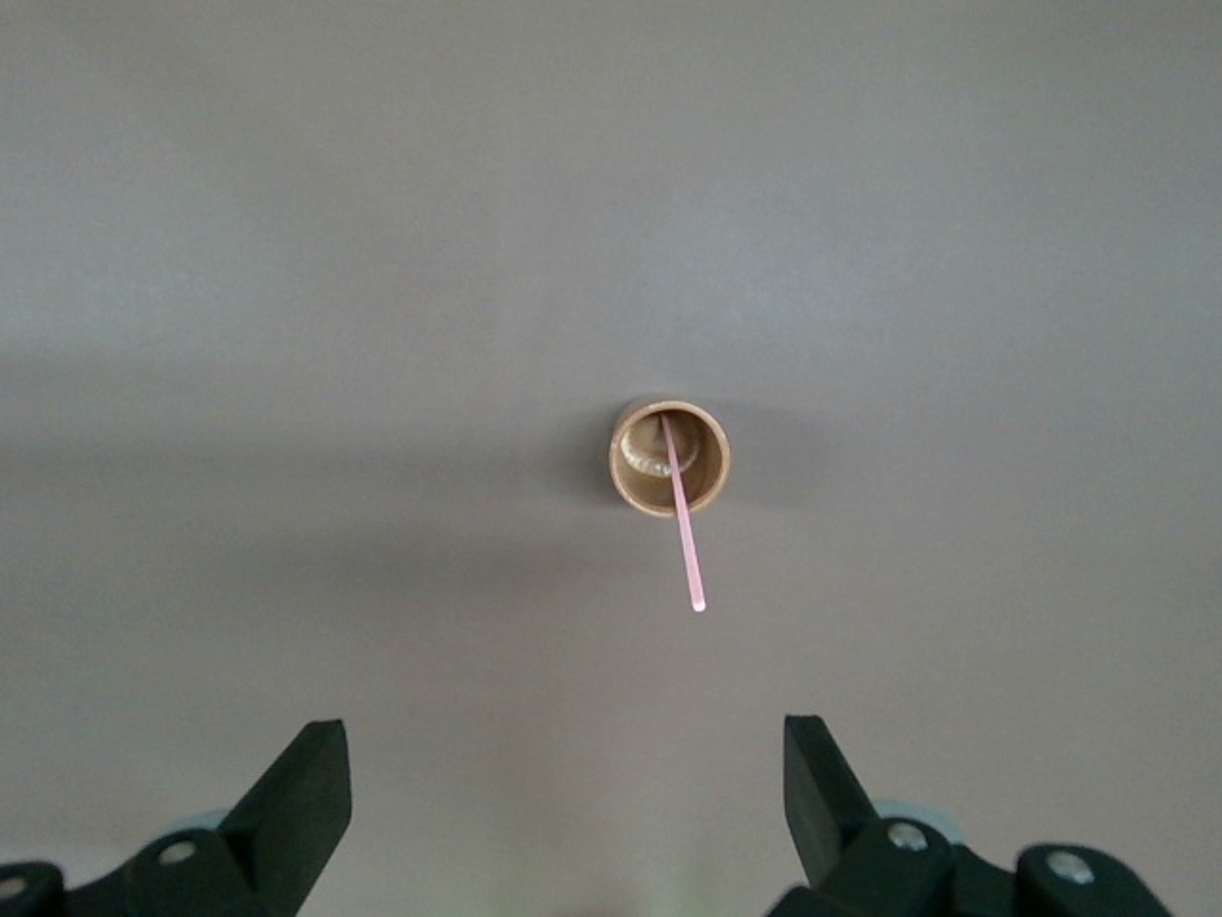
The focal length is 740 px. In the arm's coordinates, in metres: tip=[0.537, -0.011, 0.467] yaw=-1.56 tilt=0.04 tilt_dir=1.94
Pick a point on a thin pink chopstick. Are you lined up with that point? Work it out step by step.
Thin pink chopstick: at (673, 457)
Going straight down, the gripper lands at: (613, 482)
Offset right in the picture ≈ 0.045 m
Offset up in the picture ≈ 0.008 m
Picture right, in the arm's axes = (cos(yaw), sin(yaw)) = (cos(-1.56), sin(-1.56)) = (0.011, -1.000)
Picture up, in the arm's axes = (-sin(yaw), cos(yaw)) = (1.000, 0.011)
Move = offset right * picture right + offset up * picture up = 0.045 * (0.011, -1.000) + 0.008 * (1.000, 0.011) = (0.008, -0.045) m
Target = tip + move = (0.537, -0.011) + (0.008, -0.045) = (0.545, -0.056) m
Length of the move = sqrt(0.008^2 + (-0.045)^2) = 0.046 m
Lined up (within 0.02 m)? 0.046 >= 0.02, so no
